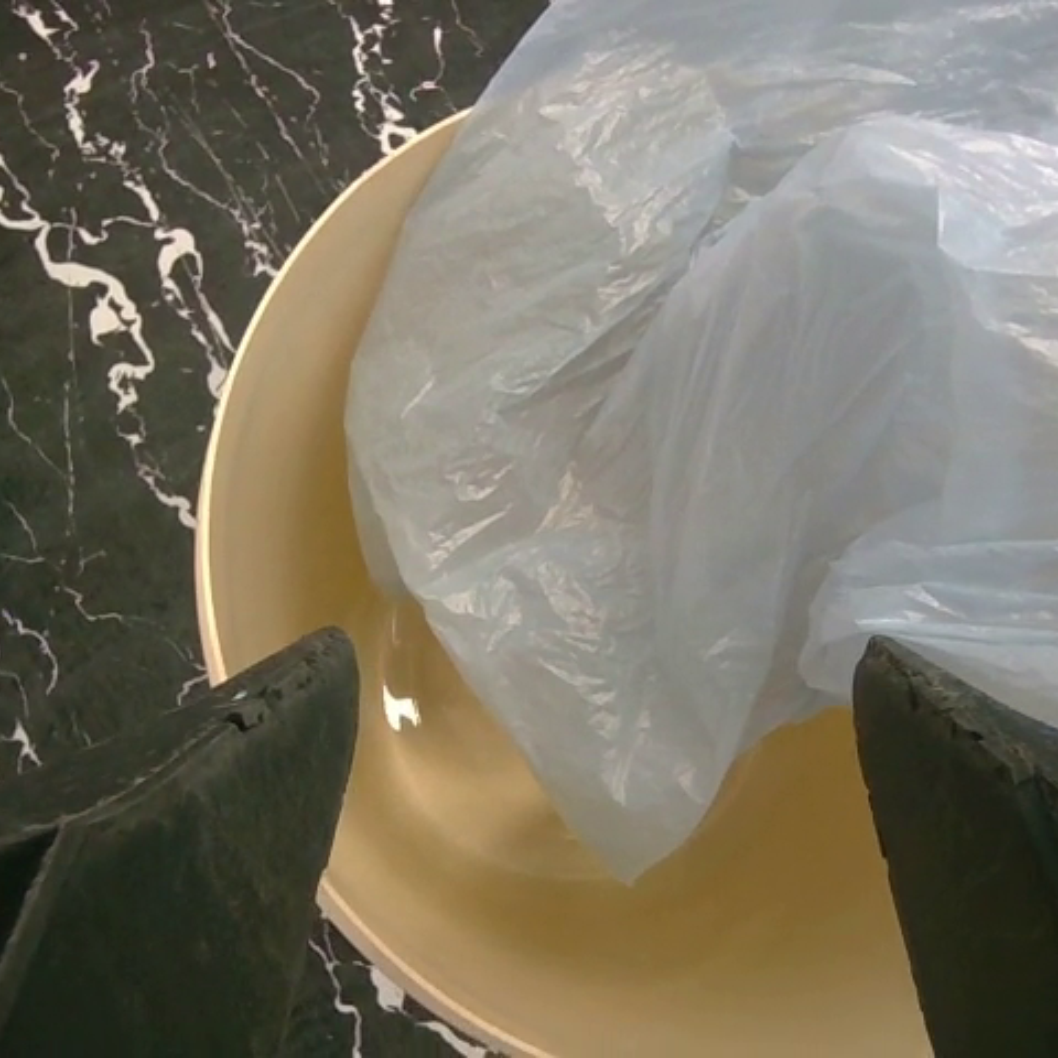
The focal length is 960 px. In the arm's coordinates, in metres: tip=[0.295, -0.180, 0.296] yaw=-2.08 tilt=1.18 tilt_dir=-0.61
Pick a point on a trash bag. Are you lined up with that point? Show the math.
Trash bag: pixel (695, 472)
Spot straight below the gripper: (557, 687)
Error right in the picture ≈ 0.022 m
Error up in the picture ≈ 0.037 m
Picture right, in the arm's axes = (cos(yaw), sin(yaw)) = (cos(-2.08), sin(-2.08)) = (-0.487, -0.873)
Picture up, in the arm's axes = (-sin(yaw), cos(yaw)) = (0.873, -0.487)
Move = error right × picture right + error up × picture up = 0.022 × (-0.487, -0.873) + 0.037 × (0.873, -0.487) = (0.022, -0.037) m
New position = tip + move = (0.295, -0.180) + (0.022, -0.037) = (0.317, -0.217) m
Distance to move = √(0.022² + (-0.037)²) = 0.043 m
Lined up (within 0.02 m)? 0.043 ≥ 0.02, so no
